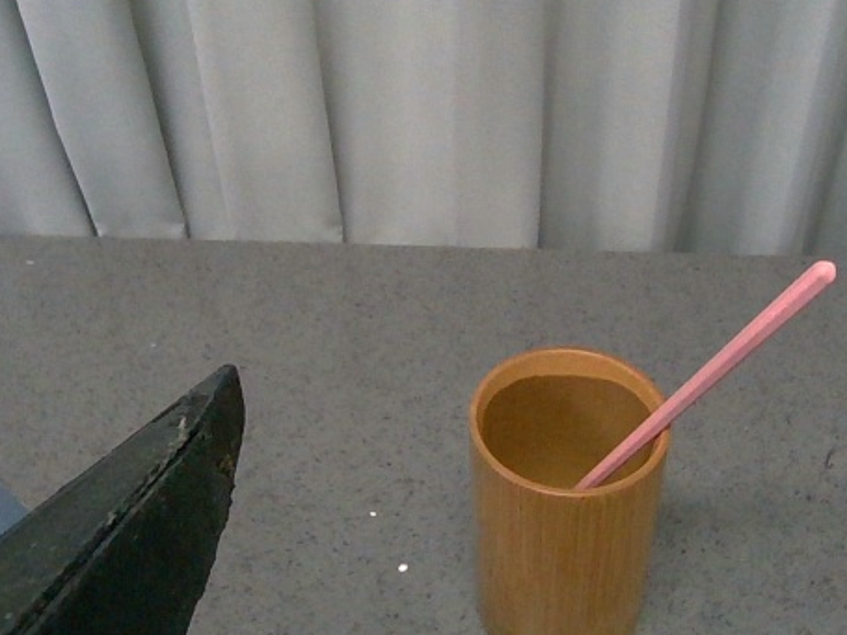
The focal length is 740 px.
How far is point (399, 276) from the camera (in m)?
0.605
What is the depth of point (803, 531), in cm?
40.0
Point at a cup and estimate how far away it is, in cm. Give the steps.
Pixel: (561, 550)
Opposite edges: (475, 502), (658, 502)
Size in pixels = 658 − 475 = 183 px
True size ≈ 7.3 cm
Distance = focal length × true size ÷ size in pixels = 740 × 7.3 ÷ 183 = 29.5 cm
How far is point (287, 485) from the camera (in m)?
0.427
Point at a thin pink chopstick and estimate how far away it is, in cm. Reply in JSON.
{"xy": [818, 276], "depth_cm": 24.4}
